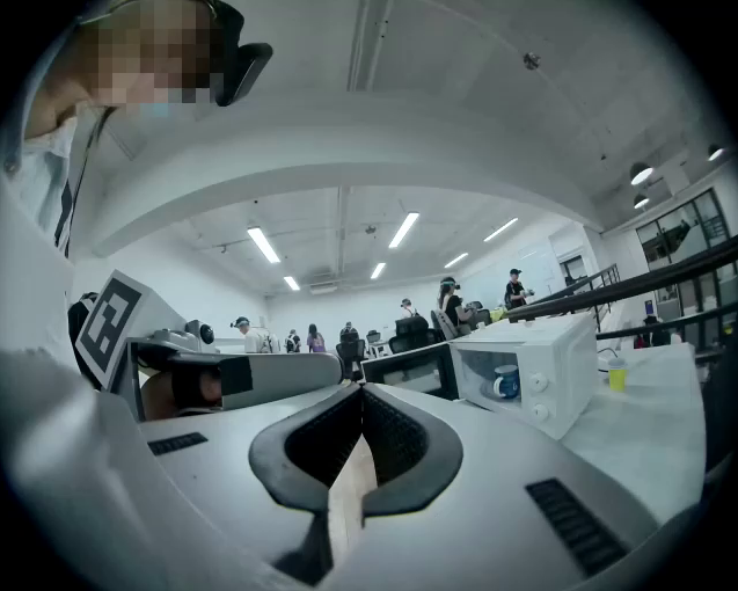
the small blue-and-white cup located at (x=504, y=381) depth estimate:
40 cm
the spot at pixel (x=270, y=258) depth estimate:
307 cm
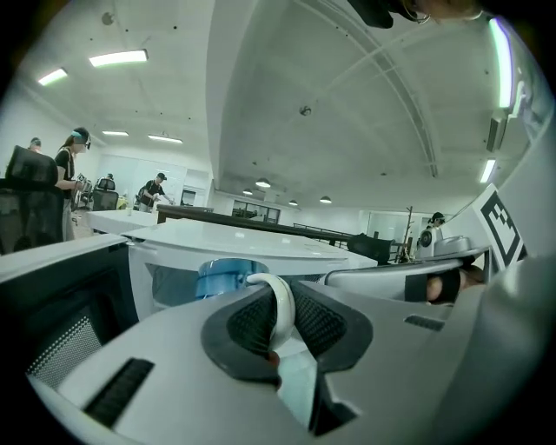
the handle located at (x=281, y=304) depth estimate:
9 cm
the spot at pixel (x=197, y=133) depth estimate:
328 cm
